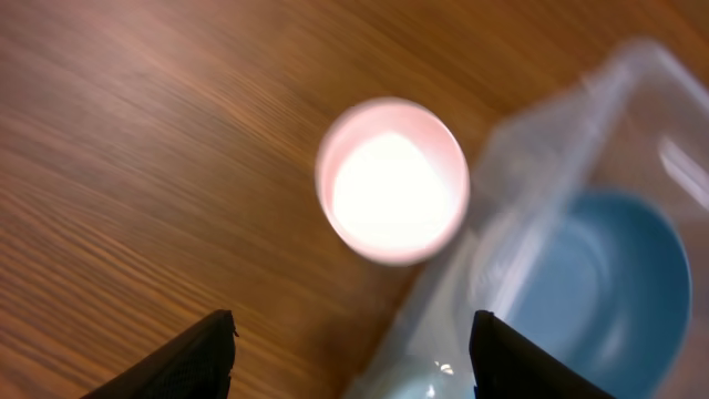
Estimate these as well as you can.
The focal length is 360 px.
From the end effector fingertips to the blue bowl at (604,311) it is 34.5cm.
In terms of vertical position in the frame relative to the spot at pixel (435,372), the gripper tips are further up.
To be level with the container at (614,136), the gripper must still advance 30.2cm.
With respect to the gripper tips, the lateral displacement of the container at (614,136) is 27.7cm right.
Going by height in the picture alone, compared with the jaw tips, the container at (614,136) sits higher.
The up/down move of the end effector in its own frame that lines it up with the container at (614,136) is 3.4cm down.
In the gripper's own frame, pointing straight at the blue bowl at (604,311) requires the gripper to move down.
